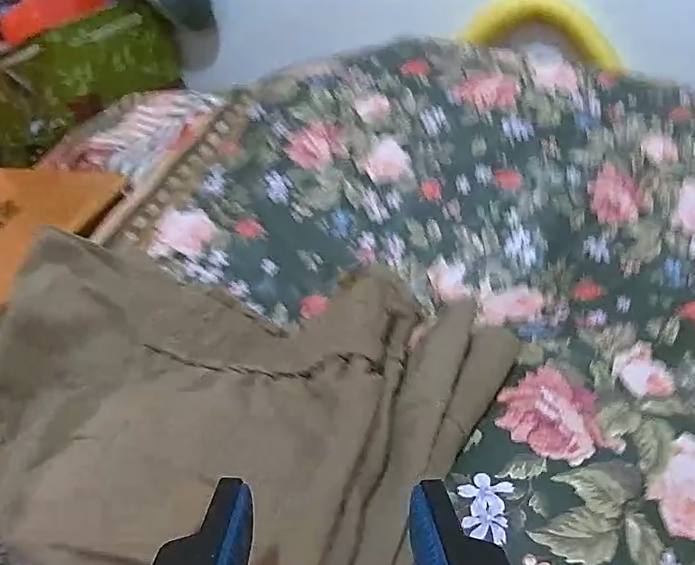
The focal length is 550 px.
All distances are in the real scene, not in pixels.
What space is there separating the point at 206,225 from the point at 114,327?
0.146 m

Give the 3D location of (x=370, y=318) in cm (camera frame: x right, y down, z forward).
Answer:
(1.0, 1.5, 23.0)

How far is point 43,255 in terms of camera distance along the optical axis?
33.9 centimetres

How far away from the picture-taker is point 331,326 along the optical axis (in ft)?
0.784

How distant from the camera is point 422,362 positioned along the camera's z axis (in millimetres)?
217

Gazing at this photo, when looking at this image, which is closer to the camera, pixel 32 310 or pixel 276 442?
pixel 276 442

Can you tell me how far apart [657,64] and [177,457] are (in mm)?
1270

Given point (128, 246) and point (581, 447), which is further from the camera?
point (128, 246)

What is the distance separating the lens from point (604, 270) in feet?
1.206

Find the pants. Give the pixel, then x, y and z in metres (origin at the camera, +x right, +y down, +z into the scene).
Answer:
(201, 416), at (-0.064, 0.057, 0.228)

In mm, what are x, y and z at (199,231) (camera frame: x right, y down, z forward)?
(-120, -44, 438)

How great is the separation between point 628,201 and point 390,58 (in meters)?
0.293

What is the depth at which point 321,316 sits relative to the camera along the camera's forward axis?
0.816ft

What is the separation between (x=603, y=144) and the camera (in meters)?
0.438

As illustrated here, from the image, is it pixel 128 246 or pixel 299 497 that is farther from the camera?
pixel 128 246

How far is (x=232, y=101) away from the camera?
0.603 m

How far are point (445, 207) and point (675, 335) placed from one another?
22.0 centimetres

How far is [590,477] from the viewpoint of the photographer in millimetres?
186
